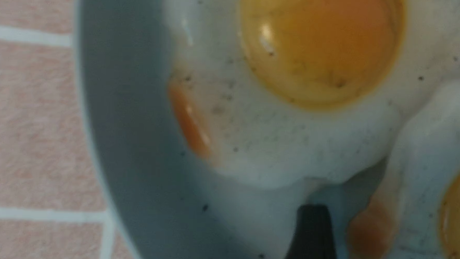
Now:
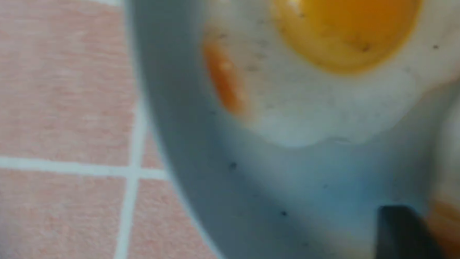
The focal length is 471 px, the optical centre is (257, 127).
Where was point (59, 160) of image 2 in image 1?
[35, 208]
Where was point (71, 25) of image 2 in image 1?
[46, 75]
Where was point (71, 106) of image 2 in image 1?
[47, 153]
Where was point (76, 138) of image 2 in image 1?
[52, 185]
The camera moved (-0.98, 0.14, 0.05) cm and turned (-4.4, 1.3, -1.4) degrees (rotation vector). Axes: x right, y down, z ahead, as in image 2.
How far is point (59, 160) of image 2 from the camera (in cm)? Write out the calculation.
Same point in image 1: (35, 208)
Lens distortion: small
Corrected for the turn = (35, 208) rotated by (4.4, -1.3, 1.4) degrees = (23, 166)
Shift in x = 23 − 59 = -36 px
Pixels from centre = 23 − 257 = -234 px
Depth = (focal length × move right − pixels from centre × move ahead) / shift = (471 × (-0.98) − (-234) × 0.05) / (-36) = (-461.58 − (-11.7)) / (-36) = -449.88 / (-36) = 12.5 cm
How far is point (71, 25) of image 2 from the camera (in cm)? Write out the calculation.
Same point in image 1: (46, 75)
Lens distortion: small
Corrected for the turn = (46, 75) rotated by (4.4, -1.3, 1.4) degrees = (32, 32)
Shift in x = 32 − 71 = -39 px
Pixels from centre = 32 − 257 = -225 px
Depth = (focal length × move right − pixels from centre × move ahead) / shift = (471 × (-0.98) − (-225) × 0.05) / (-39) = (-461.58 − (-11.25)) / (-39) = -450.33 / (-39) = 11.5 cm
